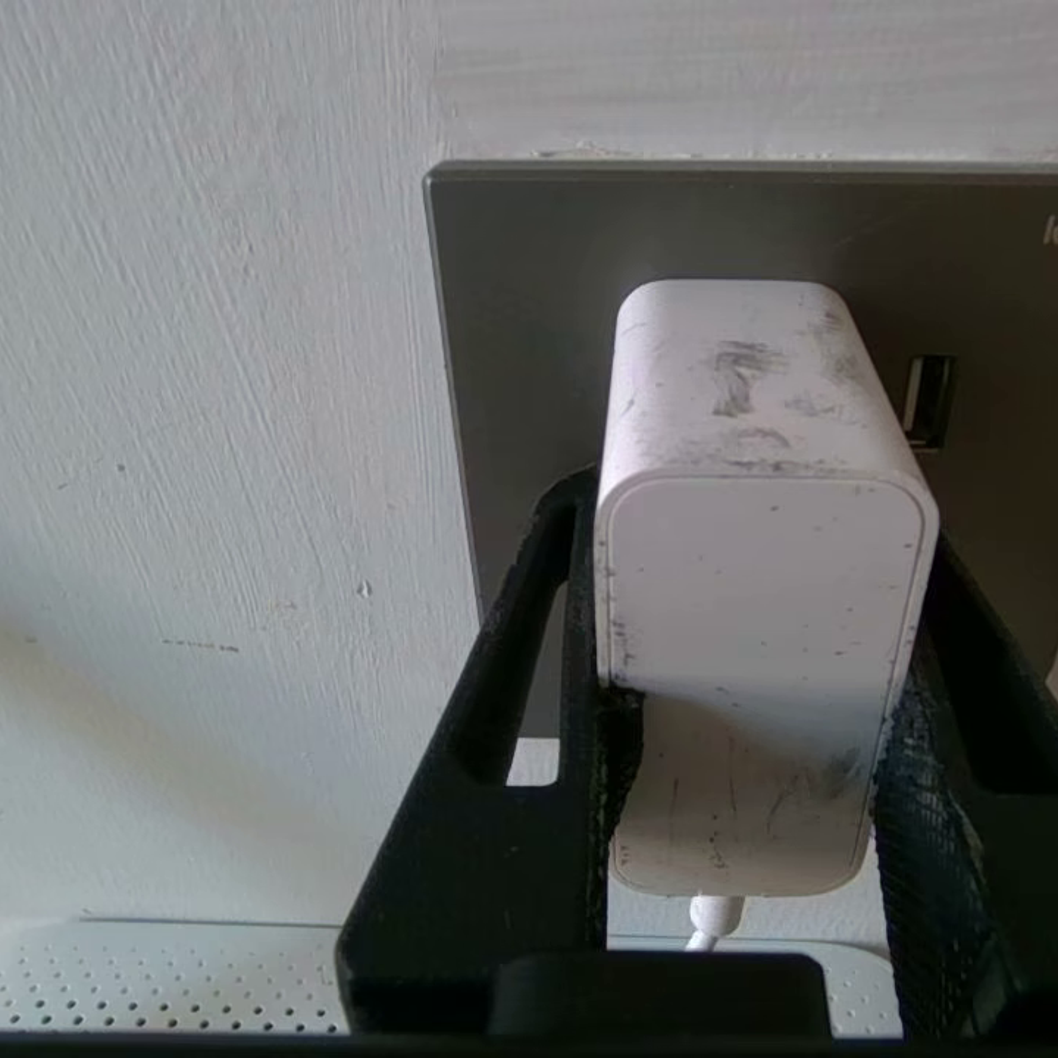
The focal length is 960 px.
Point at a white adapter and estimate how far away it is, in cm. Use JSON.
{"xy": [764, 538], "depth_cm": 8.8}
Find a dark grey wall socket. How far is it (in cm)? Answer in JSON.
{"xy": [999, 269], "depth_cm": 11.3}
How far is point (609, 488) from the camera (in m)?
0.087
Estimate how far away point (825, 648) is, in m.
0.094
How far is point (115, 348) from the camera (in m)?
0.136
